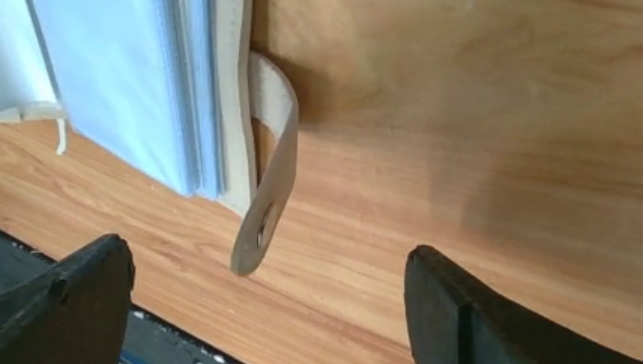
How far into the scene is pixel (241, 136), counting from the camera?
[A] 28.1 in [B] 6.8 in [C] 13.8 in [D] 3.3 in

B

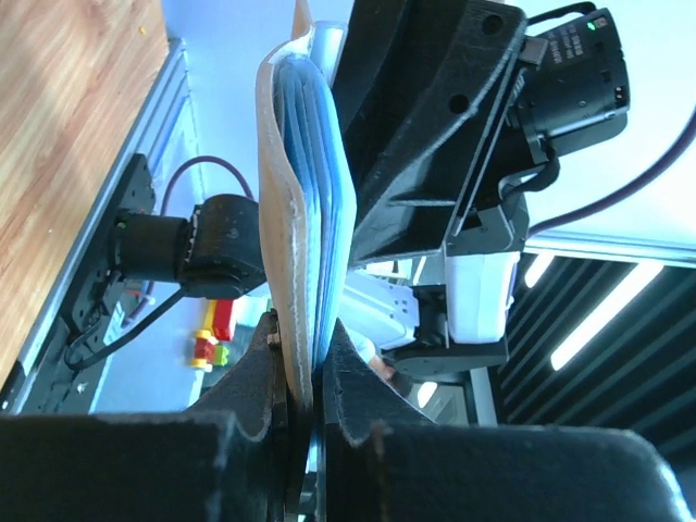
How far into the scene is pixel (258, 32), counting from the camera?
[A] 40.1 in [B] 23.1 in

B

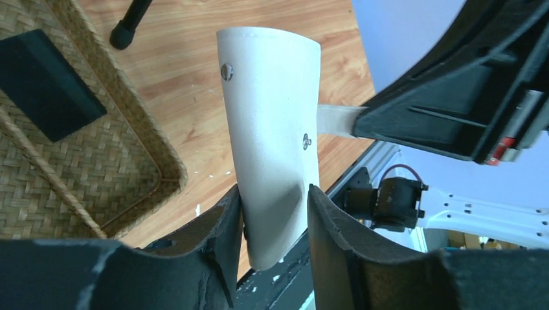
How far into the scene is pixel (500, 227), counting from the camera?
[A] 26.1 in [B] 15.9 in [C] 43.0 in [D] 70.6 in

B

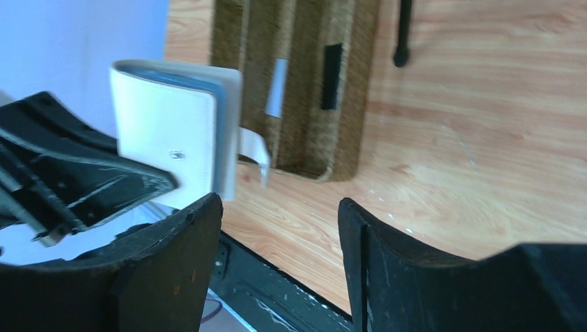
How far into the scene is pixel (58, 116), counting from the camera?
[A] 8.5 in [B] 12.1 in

A

